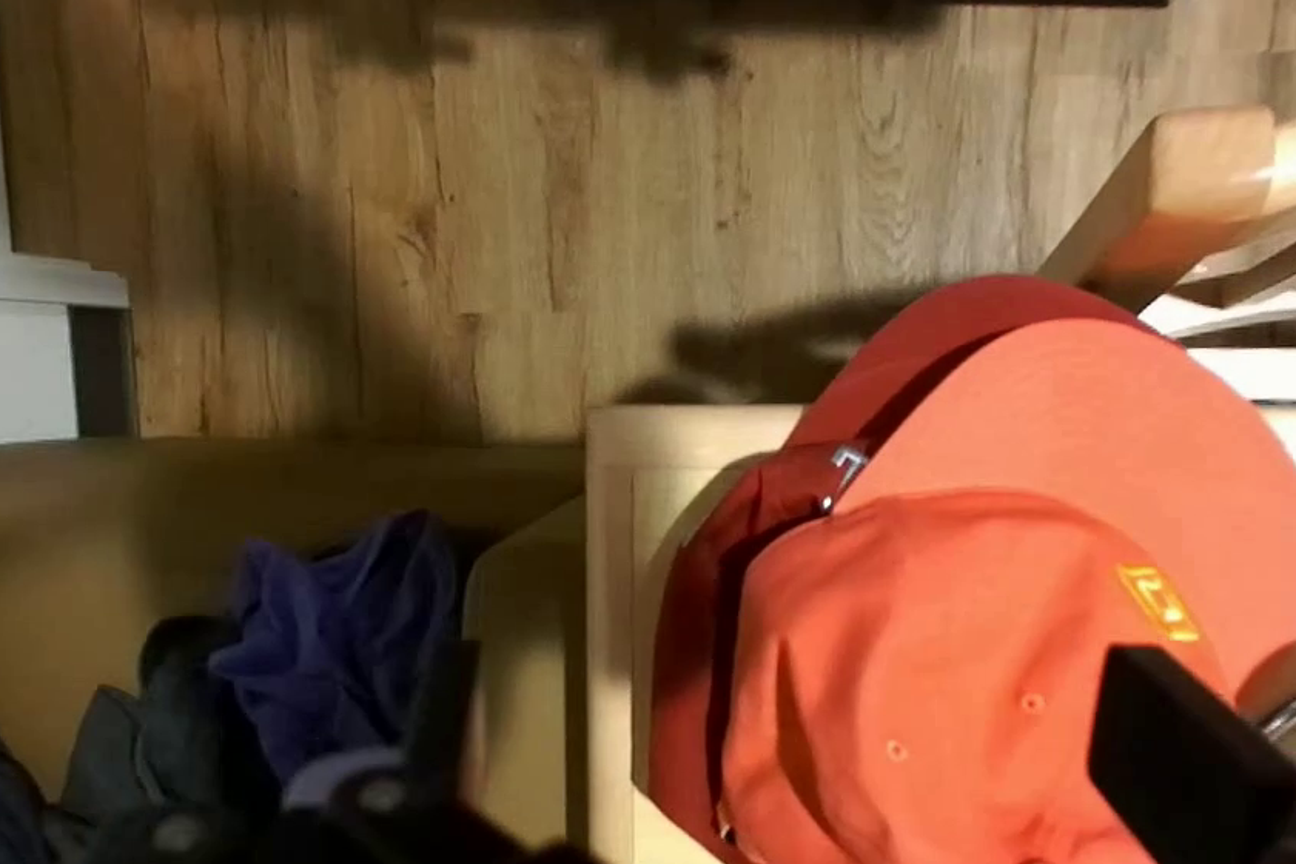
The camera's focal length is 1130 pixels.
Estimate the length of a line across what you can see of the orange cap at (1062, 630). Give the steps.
True size ≈ 21.0 cm
Endpoints: (742, 594), (1269, 654)
Size in the image = sqrt((1269 - 742)^2 + (654 - 594)^2) = 530 px
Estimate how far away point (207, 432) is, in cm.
136.2
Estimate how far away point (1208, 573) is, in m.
0.42
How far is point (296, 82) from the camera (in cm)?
128.2
